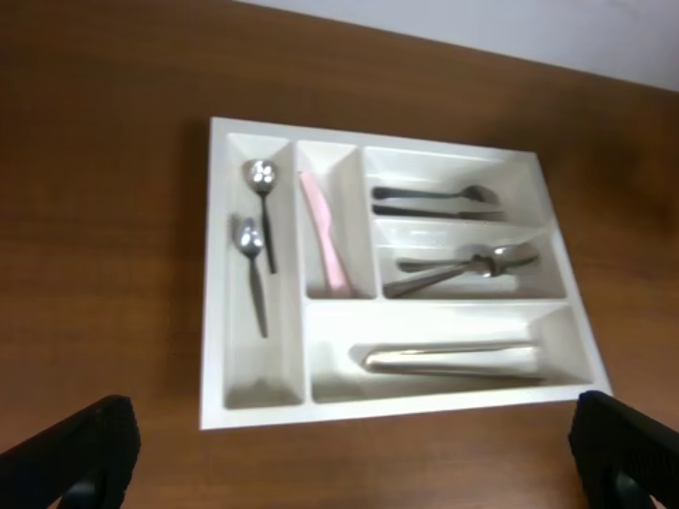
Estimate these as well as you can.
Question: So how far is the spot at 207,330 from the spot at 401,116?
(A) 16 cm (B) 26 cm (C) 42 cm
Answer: C

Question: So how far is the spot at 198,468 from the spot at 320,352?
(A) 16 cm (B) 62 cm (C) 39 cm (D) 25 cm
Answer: A

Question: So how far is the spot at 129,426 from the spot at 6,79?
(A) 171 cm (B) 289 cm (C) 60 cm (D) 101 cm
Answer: C

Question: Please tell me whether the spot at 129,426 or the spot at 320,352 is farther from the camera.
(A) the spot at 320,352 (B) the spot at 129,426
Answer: A

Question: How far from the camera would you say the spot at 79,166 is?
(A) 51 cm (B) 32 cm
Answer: A

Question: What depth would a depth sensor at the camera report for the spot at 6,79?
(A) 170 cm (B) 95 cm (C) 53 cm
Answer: C

